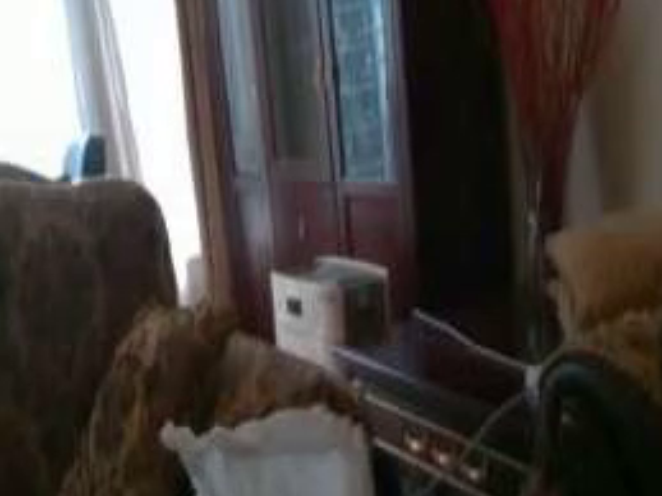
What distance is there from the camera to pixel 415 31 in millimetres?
2685

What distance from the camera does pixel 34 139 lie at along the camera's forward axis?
366.1 centimetres

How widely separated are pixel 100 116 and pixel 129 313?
6.044 feet

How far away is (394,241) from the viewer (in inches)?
110.41

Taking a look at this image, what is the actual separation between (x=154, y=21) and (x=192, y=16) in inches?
6.65

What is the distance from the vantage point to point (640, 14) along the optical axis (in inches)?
94.38

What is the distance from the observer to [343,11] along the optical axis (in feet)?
9.598

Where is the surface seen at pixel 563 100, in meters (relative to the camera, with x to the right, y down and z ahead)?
(0.667, -0.315, 2.477)

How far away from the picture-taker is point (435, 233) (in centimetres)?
275.9

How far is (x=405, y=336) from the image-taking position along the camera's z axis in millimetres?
2393

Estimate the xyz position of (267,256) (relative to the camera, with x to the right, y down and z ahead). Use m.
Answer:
(-0.286, 0.034, 3.604)

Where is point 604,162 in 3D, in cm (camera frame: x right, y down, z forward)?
(80.7, -18.7, 254.2)

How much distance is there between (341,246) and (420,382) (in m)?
1.062

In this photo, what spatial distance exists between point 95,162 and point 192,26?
938 mm

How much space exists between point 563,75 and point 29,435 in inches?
65.36

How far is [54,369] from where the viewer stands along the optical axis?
183.5 cm

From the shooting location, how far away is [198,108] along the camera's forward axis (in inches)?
146.14

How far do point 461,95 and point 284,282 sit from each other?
0.740 meters
